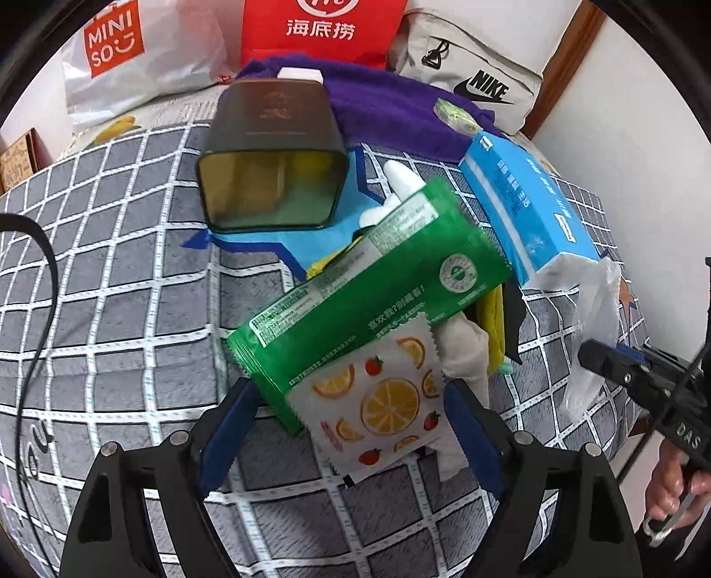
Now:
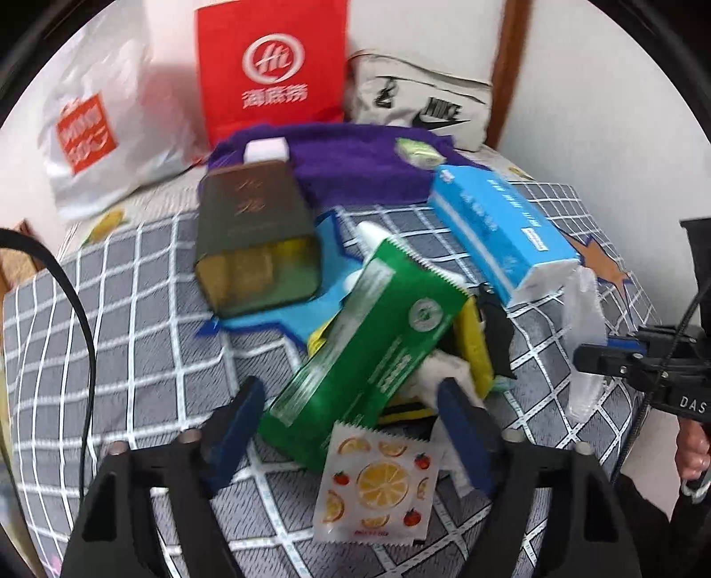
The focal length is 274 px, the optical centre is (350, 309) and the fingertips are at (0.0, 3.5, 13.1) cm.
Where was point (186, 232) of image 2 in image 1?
[198, 138]
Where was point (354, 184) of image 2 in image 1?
[386, 127]
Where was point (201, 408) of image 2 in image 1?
[172, 327]
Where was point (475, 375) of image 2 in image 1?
[491, 348]
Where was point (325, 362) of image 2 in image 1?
[327, 287]
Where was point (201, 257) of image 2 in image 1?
[209, 153]
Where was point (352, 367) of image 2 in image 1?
[354, 304]
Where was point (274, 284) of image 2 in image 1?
[282, 203]
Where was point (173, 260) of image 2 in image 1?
[178, 164]
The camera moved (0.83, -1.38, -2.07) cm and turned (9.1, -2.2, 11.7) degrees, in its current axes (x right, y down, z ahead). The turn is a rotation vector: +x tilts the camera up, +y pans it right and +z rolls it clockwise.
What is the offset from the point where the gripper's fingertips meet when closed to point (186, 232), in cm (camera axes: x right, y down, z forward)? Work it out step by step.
Same point in image 1: (198, 138)
Lens distortion: too large to triangulate
Depth ≈ 21.7 cm
Right of the camera ≈ -15.5 cm
Down from the camera ≈ -7.2 cm
From the fingertips = (right, down, depth) − fingertips = (-15.5, -7.2, 21.7) − (0.0, 3.5, 13.1) = (-15.5, -10.7, 8.6) cm
Would the fingertips close on that exact spot? no
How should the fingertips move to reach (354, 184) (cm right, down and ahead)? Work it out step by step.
Same point in image 1: (386, 127)
Lens distortion: too large to triangulate
Depth ≈ 25.7 cm
Right of the camera ≈ 0.4 cm
Down from the camera ≈ -12.7 cm
From the fingertips = (right, down, depth) − fingertips = (0.4, -12.7, 25.7) − (0.0, 3.5, 13.1) = (0.4, -16.2, 12.6) cm
Would the fingertips close on that exact spot? no
